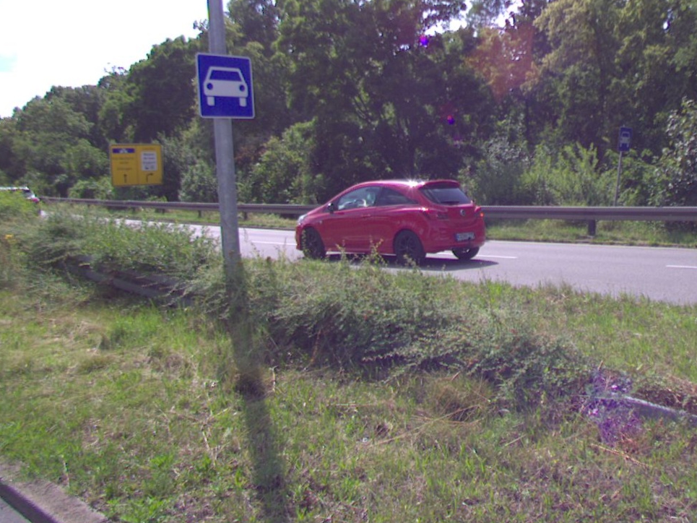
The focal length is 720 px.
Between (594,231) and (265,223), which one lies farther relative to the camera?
(265,223)

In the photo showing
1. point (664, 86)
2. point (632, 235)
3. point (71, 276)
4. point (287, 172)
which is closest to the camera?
point (71, 276)

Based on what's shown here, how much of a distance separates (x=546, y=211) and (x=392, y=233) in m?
6.67

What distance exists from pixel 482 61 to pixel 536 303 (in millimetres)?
21056

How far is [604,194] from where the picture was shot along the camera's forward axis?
18.8 meters

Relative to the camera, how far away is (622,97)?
36998 millimetres

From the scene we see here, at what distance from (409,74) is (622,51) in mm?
19858

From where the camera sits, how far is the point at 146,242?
807 centimetres

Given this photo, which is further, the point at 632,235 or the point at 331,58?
the point at 331,58

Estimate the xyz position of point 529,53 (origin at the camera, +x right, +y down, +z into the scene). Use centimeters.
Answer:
(1320, -1488, 5094)

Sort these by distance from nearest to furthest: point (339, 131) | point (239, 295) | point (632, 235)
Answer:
1. point (239, 295)
2. point (632, 235)
3. point (339, 131)

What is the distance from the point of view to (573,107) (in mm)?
38609

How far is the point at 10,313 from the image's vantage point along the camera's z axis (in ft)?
28.2

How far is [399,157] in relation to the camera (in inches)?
1013

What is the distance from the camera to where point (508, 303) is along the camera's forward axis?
7.25 meters

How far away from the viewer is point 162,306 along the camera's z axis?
791cm

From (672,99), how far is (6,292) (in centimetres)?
3218

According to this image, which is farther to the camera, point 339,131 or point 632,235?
point 339,131

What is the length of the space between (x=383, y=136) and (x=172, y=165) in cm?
2075

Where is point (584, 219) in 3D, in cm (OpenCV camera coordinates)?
(563, -93, 1662)

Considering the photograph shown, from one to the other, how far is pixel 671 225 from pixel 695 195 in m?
0.93

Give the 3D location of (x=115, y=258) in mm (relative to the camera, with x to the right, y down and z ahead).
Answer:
(-2560, -53, 8648)

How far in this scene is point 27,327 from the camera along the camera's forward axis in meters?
7.95
